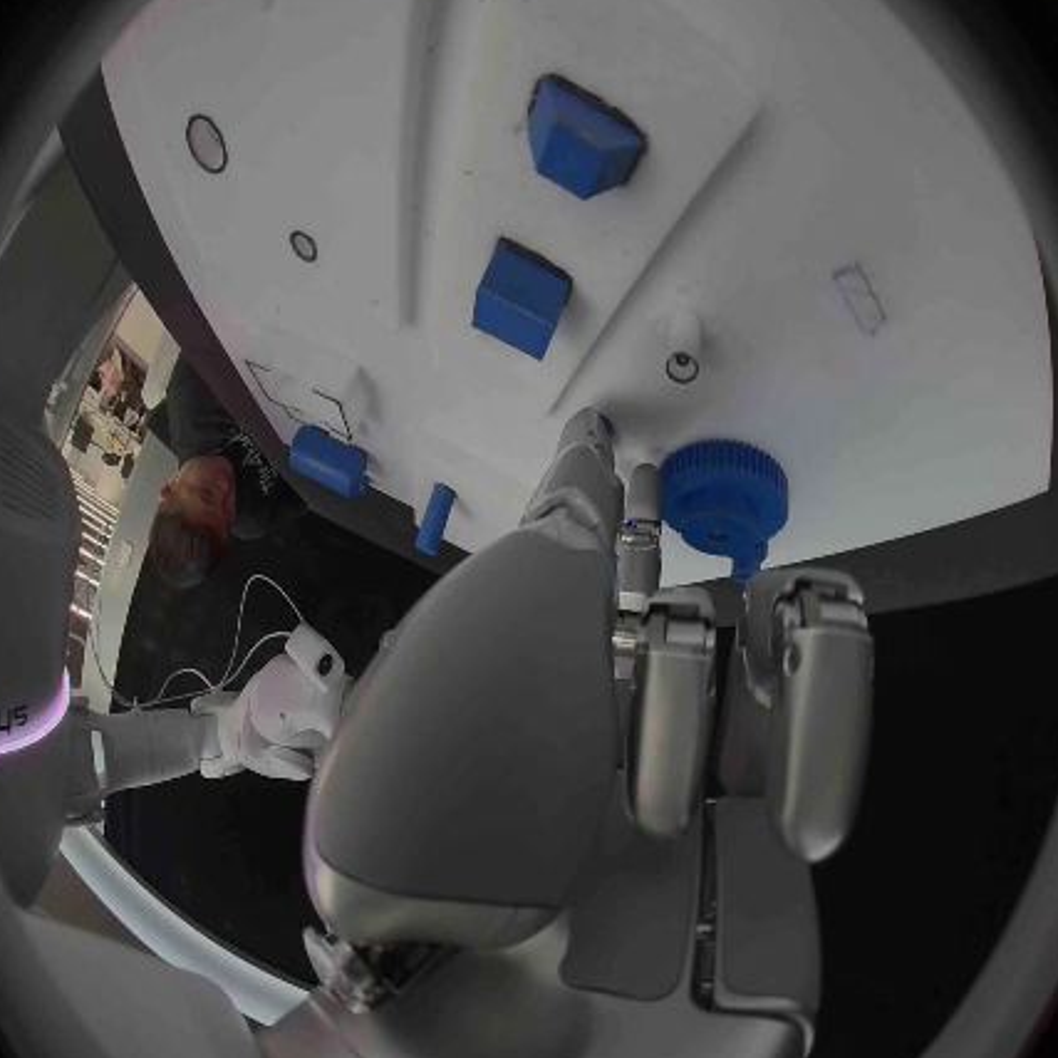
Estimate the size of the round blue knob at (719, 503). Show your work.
Physical size ≈ 4.5 cm
Endpoints: (690, 546), (758, 448)
Size in the image = √((758 − 690)² + (546 − 448)²) = 119 px
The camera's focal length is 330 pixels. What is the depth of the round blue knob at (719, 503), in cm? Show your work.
Distance = focal length × physical size / size in the image = 330 × 4.5 / 119 = 12.5 cm
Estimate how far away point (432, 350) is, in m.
0.129
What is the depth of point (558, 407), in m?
0.133
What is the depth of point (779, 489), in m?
0.106
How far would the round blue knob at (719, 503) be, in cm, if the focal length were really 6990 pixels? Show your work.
Distance = focal length × physical size / size in the image = 6990 × 4.5 / 119 = 264.3 cm
